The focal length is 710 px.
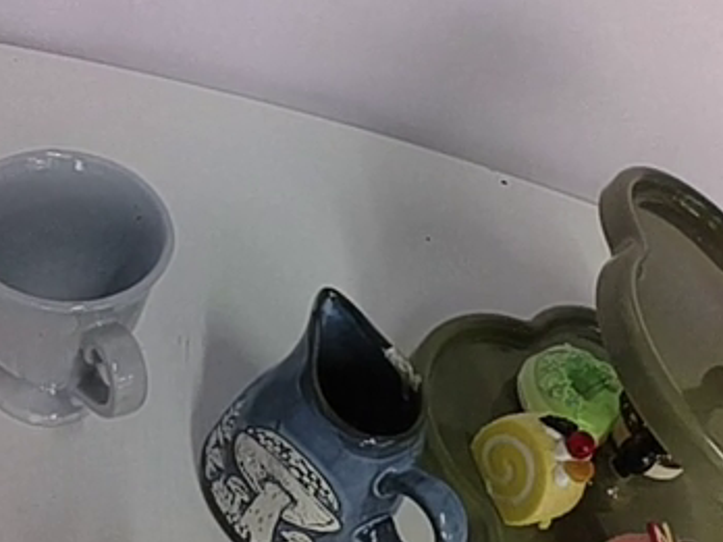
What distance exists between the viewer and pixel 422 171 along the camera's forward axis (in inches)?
22.35

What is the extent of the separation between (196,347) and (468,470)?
0.16 metres

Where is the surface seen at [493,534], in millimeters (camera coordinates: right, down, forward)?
(66, 132, 334)

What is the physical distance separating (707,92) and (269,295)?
0.45 metres

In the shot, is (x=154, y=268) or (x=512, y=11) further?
(x=512, y=11)

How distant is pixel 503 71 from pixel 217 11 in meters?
0.23

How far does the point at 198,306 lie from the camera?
14.93 inches

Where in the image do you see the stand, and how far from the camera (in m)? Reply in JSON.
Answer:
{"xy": [709, 358], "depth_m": 0.297}

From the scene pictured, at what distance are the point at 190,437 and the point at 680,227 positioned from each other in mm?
289

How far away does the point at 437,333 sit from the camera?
1.389 feet

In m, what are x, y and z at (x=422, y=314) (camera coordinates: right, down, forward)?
(0.039, 0.028, 0.448)

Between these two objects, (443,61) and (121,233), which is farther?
(443,61)

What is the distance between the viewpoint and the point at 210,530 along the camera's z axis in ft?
0.95

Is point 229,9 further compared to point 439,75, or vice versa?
point 439,75

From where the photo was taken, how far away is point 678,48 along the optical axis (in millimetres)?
551

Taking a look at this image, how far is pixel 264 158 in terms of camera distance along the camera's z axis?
495mm

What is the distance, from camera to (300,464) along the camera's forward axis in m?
0.26

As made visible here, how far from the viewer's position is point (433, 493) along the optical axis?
25.3cm
